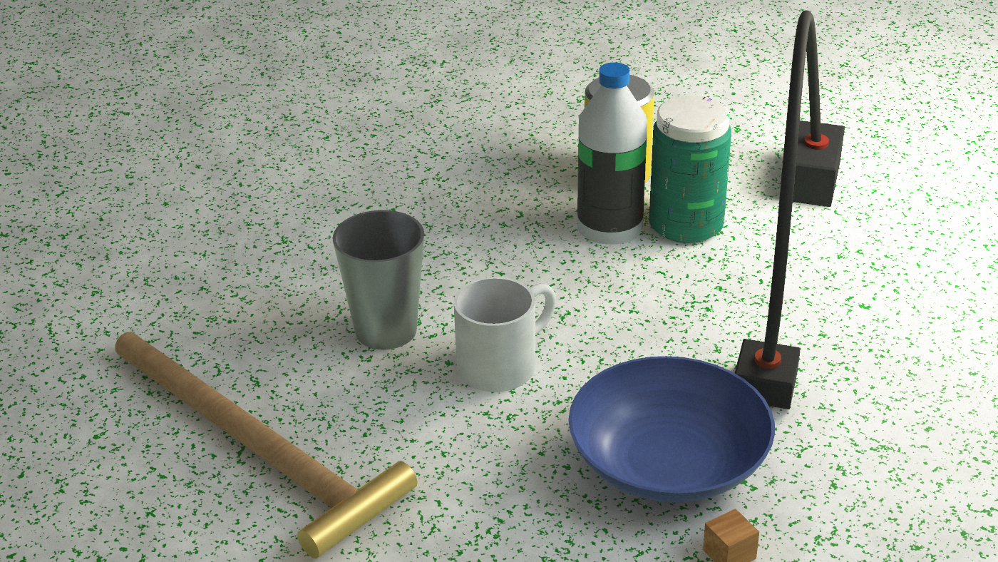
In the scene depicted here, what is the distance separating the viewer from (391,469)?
1286mm

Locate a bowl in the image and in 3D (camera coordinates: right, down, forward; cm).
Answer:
(671,428), at (15.3, 13.0, 135.4)

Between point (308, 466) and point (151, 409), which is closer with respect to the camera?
point (308, 466)

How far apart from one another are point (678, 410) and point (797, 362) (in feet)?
0.390

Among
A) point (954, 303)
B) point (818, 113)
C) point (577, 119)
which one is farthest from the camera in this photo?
point (577, 119)

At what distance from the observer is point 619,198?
1.559 meters

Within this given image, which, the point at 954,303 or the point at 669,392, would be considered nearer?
the point at 669,392

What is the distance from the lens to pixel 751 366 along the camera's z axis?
1379mm

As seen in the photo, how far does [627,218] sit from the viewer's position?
1.577 metres

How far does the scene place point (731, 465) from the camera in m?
1.308

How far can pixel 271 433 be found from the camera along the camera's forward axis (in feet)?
4.354

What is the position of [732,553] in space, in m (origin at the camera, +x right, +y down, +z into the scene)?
(0.185, 0.216, 1.210)

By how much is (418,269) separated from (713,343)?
0.290 m

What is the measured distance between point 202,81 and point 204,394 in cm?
63.4

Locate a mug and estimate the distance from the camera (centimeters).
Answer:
(499, 344), 137.2 centimeters

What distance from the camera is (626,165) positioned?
1.537 meters

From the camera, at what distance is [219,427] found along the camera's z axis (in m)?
1.361

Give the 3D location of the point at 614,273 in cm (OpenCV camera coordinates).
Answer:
(11.7, -0.8, 155.0)

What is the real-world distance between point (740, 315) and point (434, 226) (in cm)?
34.4
